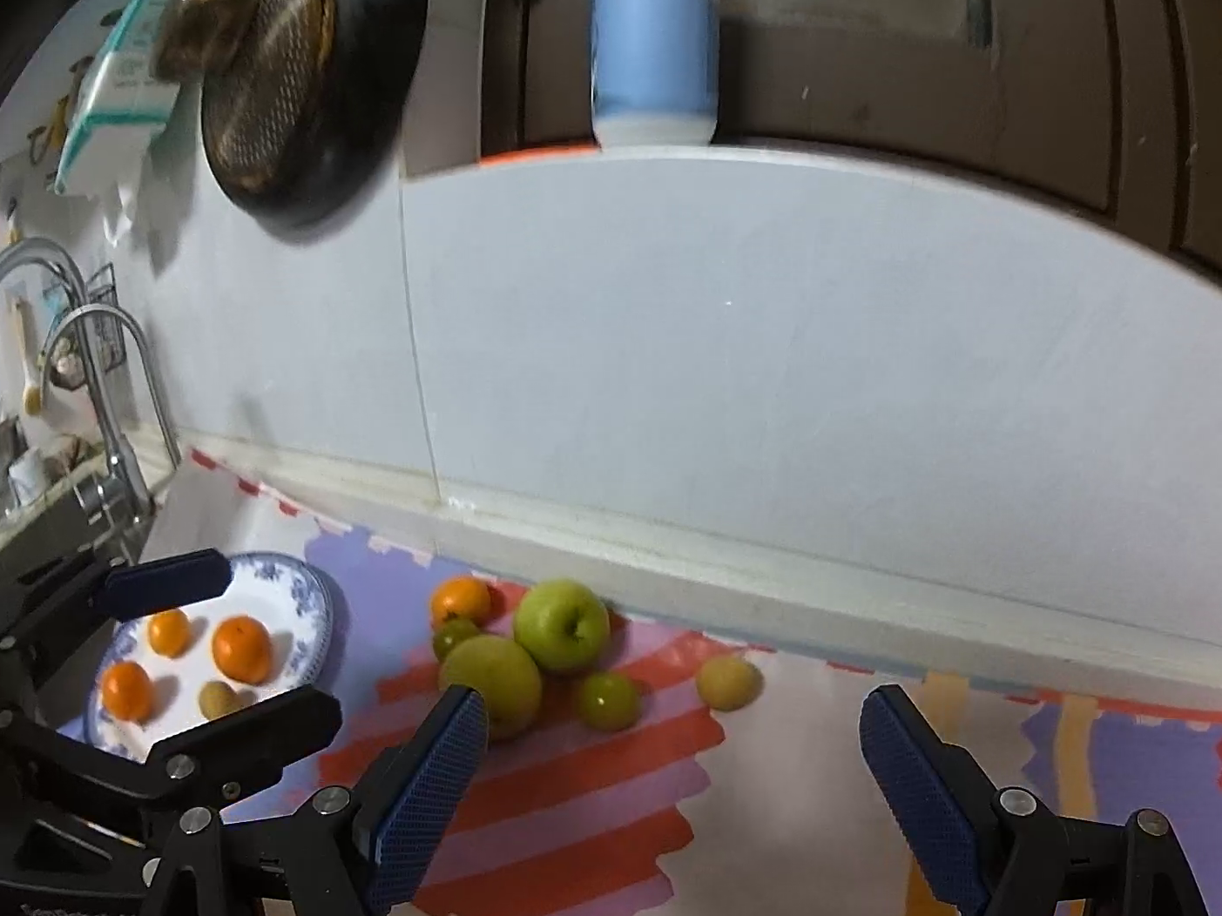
**What width must the gripper clear to close on the small yellow fruit at (726, 683) (millimeters)?**
approximately 29 millimetres

**What is the depth value of the small yellow fruit at (726, 683) (millimeters)?**
approximately 250 millimetres

**Estimate the distance that separates the orange tomato at (242, 640) and the small yellow fruit at (726, 683). Answer in millimeters.**
approximately 271 millimetres

